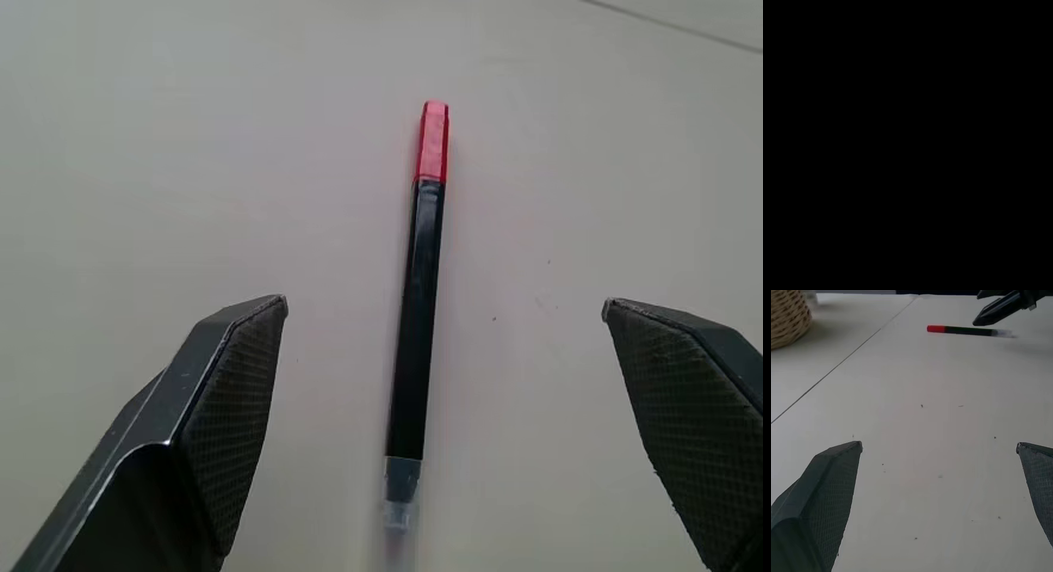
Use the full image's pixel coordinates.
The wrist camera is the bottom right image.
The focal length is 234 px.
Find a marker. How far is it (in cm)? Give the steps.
Position in the image: (969, 331)
Opposite edges: (926, 328), (1011, 334)
Span in the image = sqrt((1011 - 926)^2 + (334 - 328)^2) = 85 px
Real span: about 14.2 cm
Depth = focal length * real span / span in the image = 234 * 14.2 / 85 = 39.1 cm
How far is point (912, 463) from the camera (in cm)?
20.2
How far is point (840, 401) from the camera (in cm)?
27.7
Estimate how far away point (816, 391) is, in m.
0.299
